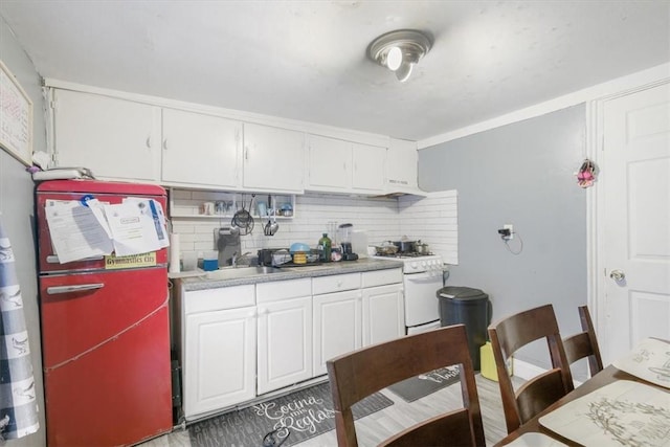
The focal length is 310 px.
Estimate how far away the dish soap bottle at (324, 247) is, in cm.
301.6
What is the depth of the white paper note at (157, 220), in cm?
185.4
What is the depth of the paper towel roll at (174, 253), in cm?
233.4
